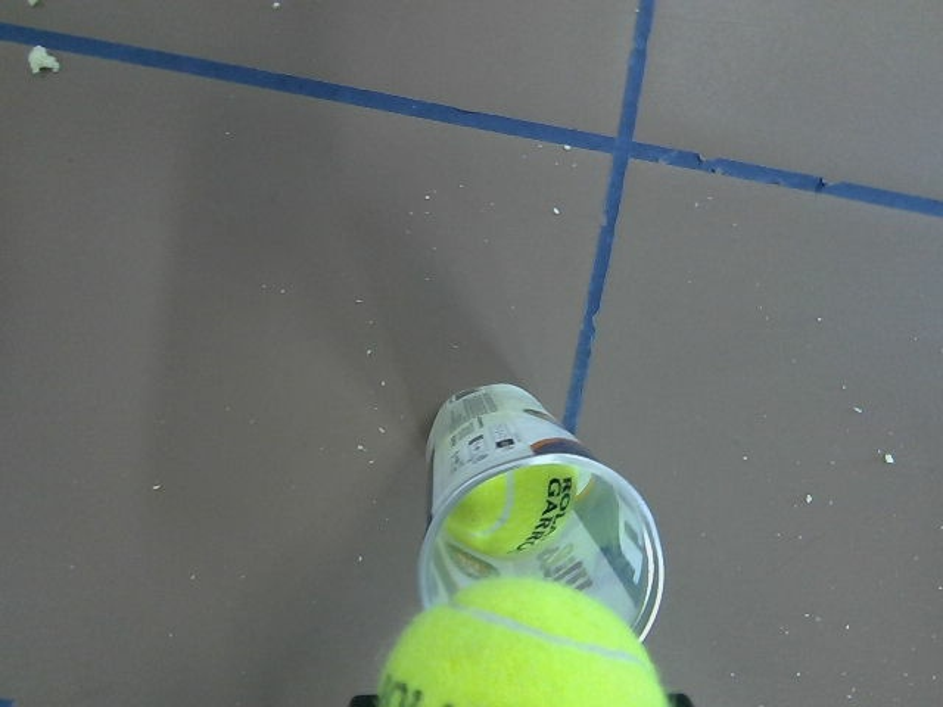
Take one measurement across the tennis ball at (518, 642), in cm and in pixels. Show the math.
Physical size ≈ 5.5 cm
Edges: (397, 642), (640, 642)
Apparent size = 640 - 397 = 243 px
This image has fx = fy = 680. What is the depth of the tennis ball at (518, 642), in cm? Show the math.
Depth = focal length × physical size / apparent size = 680 × 5.5 / 243 = 15.4 cm
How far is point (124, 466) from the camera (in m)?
0.41
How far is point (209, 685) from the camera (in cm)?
42.8
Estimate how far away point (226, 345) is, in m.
0.41
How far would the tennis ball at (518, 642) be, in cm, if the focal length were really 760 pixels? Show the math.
Depth = focal length × physical size / apparent size = 760 × 5.5 / 243 = 17.2 cm
